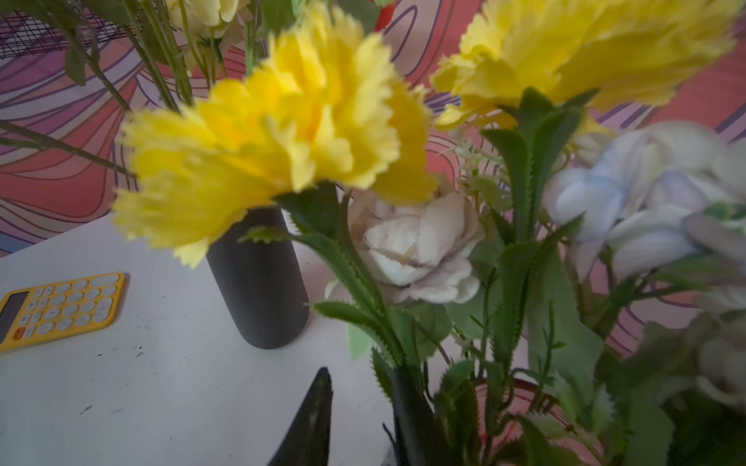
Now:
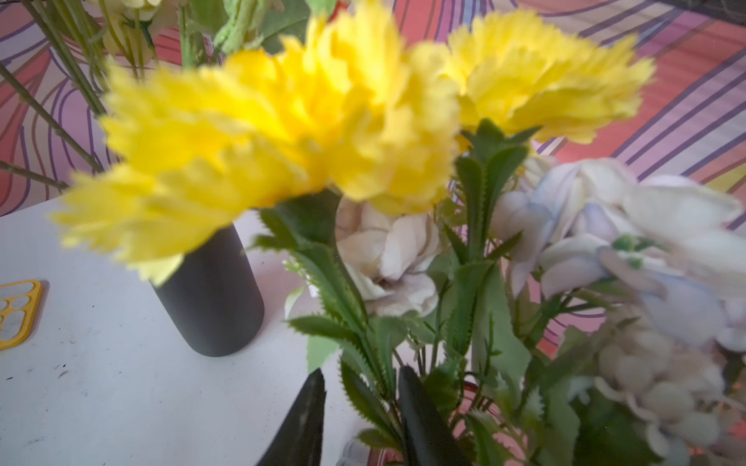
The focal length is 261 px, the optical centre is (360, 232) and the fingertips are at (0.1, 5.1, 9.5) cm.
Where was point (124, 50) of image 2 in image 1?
[200, 64]
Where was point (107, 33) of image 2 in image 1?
[188, 51]
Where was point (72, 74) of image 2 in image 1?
[160, 89]
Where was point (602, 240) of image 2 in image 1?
[687, 210]
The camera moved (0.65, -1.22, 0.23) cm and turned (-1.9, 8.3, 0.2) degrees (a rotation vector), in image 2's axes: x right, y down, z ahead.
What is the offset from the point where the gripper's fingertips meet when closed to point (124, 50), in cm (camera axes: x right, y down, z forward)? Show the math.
In image 1: (200, 64)
Lens distortion: small, but non-square pixels can throw off triangulation
Depth ≈ 18.1 cm
Right of the camera ≈ -16.4 cm
Down from the camera ≈ -11.8 cm
Offset = (right, down, depth) - fingertips = (-16.4, -11.8, 18.1) - (0.1, 5.1, 9.5) = (-16.5, -16.9, 8.6) cm
Between the fingers? no
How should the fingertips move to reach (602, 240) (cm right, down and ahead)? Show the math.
In image 1: (687, 210)
Lens distortion: small
With the camera's turn undone = (687, 210) rotated by (1.9, -8.3, -0.2) degrees = (605, 204)
Shift in y = 204 - 240 = -36 px
Pixels from centre = 204 - 232 = -28 px
Depth = (focal length × move down - pixels from centre × move ahead) / shift = (261 × (-1.22) - (-28) × 0.23) / (-36) = (-318.42 - (-6.44)) / (-36) = -311.98 / (-36) = 8.7 cm
Right of the camera = (x - centre x) × depth / focal length = (602 - 360) × 8.7 / 261 = 8.1 cm
Down from the camera = (y - centre y) × depth / focal length = (240 - 232) × 8.7 / 261 = 0.3 cm
Offset = (right, down, depth) - fingertips = (8.1, 0.3, 8.7) - (0.1, 5.1, 9.5) = (8.0, -4.8, -0.8) cm
Between the fingers? no
